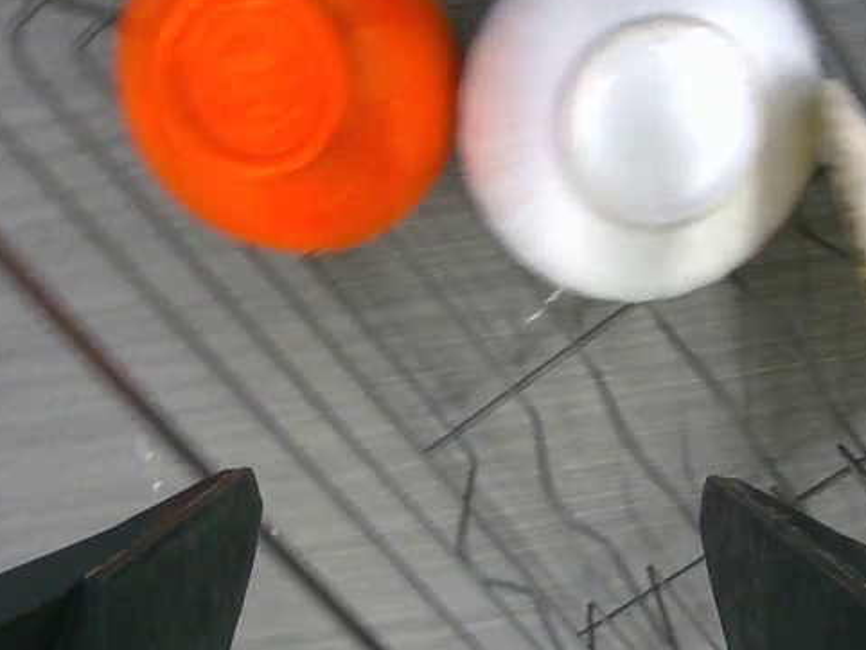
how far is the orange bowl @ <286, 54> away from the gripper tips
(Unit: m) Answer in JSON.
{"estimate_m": 0.135}
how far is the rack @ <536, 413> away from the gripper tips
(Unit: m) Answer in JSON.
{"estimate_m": 0.182}
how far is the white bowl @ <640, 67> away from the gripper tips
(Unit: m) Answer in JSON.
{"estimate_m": 0.123}
